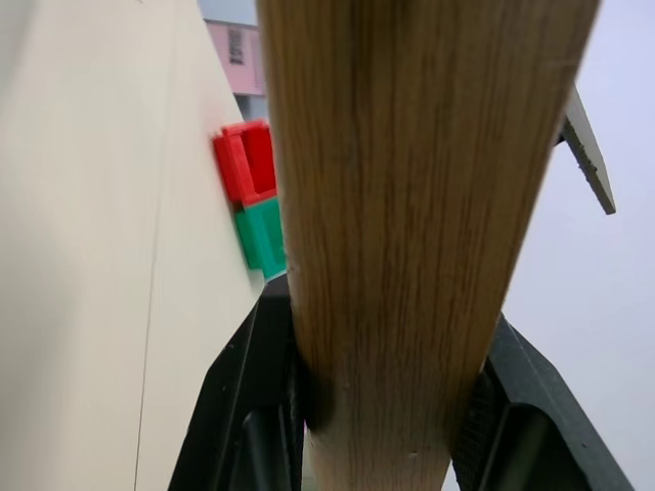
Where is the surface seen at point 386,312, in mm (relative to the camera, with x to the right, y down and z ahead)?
(9, 9, 56)

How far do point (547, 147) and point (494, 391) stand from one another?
0.116 feet

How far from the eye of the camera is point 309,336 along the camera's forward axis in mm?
62

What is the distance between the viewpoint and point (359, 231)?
0.052 m

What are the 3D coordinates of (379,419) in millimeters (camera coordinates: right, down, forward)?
(10, 30, 69)

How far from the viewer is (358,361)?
0.200 feet

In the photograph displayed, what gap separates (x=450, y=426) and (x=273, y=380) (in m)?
0.032

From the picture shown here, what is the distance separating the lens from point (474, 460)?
65 mm

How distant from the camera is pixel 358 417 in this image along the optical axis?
2.72 inches

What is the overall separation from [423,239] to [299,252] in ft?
0.055

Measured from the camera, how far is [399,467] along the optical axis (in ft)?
0.254

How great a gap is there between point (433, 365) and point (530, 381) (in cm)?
1.5

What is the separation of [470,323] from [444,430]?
0.96 inches

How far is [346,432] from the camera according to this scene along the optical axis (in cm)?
7.2

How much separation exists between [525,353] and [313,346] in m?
0.035

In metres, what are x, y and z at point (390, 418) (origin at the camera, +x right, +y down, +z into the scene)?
(0.012, 0.030, 0.068)

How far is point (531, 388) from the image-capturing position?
2.32 inches

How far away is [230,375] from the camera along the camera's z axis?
0.062 m
